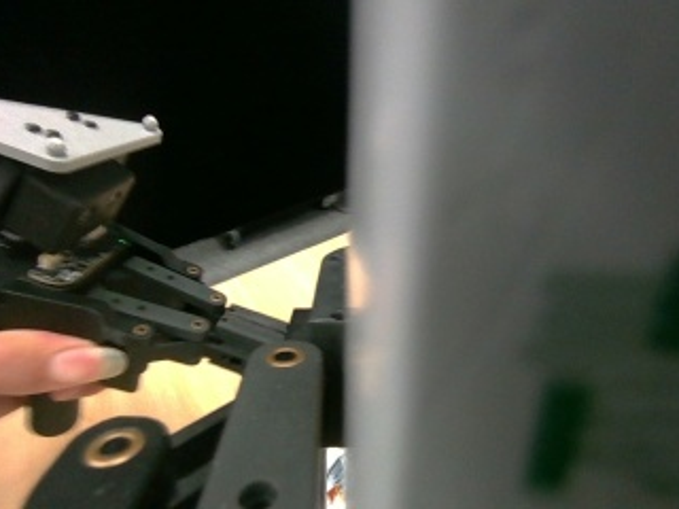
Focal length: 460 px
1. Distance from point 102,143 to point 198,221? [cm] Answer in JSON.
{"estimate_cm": 128.2}
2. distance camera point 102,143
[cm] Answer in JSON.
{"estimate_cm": 18.1}
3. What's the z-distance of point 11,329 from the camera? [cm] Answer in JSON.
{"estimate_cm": 17.2}
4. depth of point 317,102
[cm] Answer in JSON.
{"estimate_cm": 142.2}
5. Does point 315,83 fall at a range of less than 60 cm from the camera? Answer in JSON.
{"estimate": false}
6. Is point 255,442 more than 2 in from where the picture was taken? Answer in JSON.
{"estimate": true}
